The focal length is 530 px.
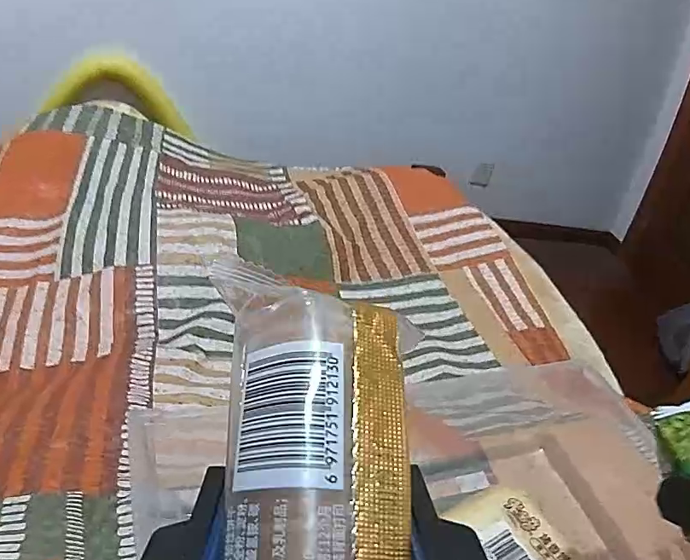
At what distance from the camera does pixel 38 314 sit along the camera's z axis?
1.397 feet

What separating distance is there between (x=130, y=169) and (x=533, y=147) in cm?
162.1

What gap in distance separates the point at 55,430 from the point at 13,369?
136mm

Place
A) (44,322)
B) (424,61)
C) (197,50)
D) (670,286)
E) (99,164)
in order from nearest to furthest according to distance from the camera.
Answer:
1. (44,322)
2. (99,164)
3. (197,50)
4. (424,61)
5. (670,286)

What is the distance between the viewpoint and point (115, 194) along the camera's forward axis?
57.0 cm

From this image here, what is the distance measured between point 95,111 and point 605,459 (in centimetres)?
75.7

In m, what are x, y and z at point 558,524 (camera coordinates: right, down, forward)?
(0.127, 0.138, 0.263)

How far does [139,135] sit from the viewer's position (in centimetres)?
69.5

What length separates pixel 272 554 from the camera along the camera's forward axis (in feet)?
0.269

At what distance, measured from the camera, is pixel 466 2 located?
4.751 feet

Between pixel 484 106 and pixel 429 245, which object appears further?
pixel 484 106

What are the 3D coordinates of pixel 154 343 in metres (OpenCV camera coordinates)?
(-0.159, 0.050, 0.416)

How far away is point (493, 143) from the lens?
5.914 ft

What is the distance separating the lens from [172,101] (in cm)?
137.1

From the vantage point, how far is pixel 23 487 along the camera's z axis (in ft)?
0.768

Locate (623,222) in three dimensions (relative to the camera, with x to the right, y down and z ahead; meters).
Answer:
(1.274, -0.295, 2.169)

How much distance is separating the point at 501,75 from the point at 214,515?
1.806 meters

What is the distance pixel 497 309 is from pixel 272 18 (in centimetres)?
113.9

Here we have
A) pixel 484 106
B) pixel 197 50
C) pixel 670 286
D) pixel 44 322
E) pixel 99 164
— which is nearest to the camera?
pixel 44 322

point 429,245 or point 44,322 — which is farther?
point 429,245

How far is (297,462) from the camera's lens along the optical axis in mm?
93

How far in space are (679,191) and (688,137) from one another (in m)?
0.234

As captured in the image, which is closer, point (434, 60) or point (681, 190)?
point (434, 60)
